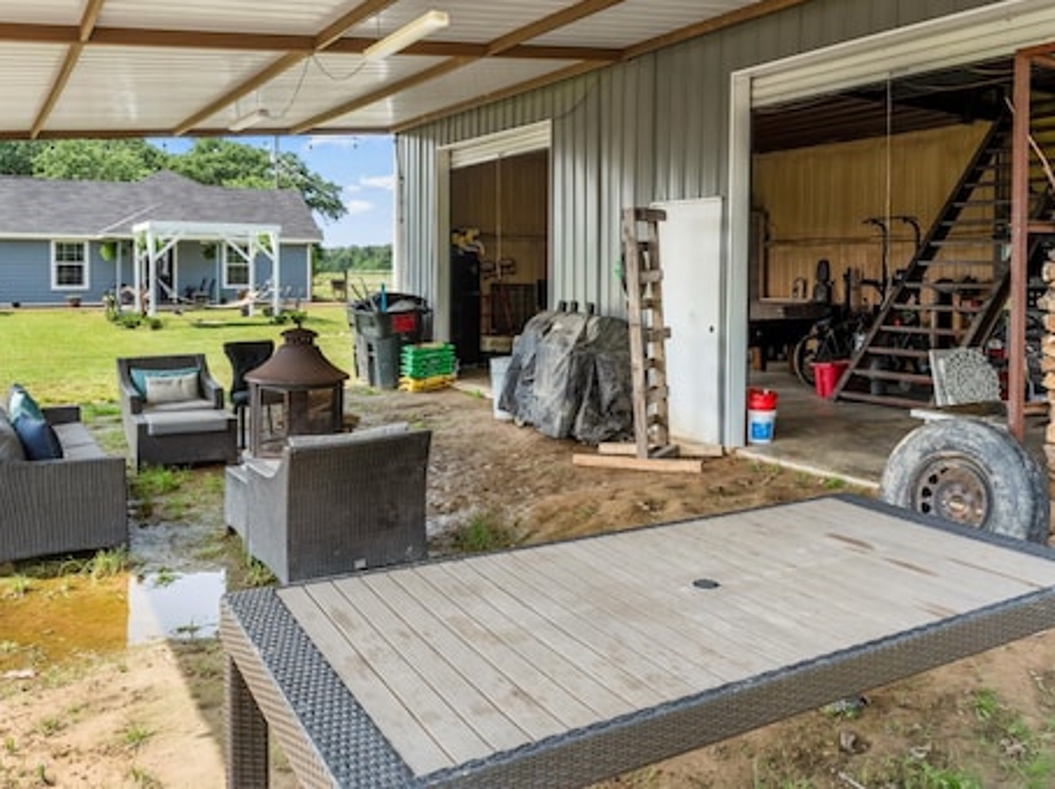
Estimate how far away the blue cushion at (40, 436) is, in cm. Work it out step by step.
Edge pixels: (27, 416), (46, 461)
True size ≈ 25.8 cm
Apparent size = √((46 - 27)² + (461 - 416)²) = 49 px
Focal length ≈ 920 px
Distance from the camera = focal length × true size / apparent size = 920 × 25.8 / 49 = 484.4 cm
